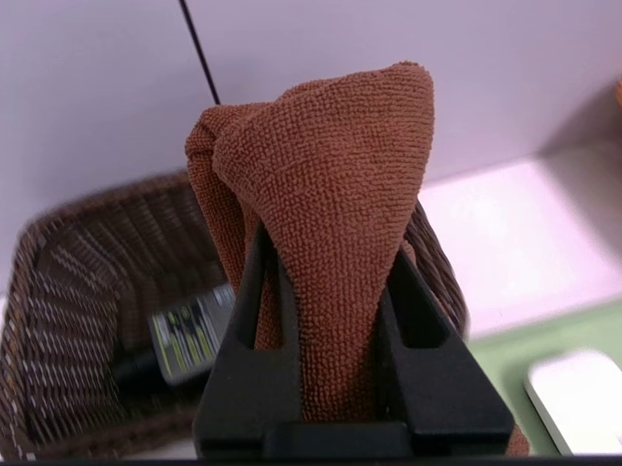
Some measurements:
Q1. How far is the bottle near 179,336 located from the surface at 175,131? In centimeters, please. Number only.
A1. 15.9

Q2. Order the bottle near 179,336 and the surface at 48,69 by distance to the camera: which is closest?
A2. surface at 48,69

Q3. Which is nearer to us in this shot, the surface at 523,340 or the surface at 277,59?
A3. surface at 277,59

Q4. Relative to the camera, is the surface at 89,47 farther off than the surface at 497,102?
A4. no

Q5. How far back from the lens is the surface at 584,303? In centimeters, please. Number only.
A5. 36.4

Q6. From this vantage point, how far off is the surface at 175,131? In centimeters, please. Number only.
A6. 31.4

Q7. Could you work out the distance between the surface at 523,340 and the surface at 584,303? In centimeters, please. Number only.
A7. 7.1

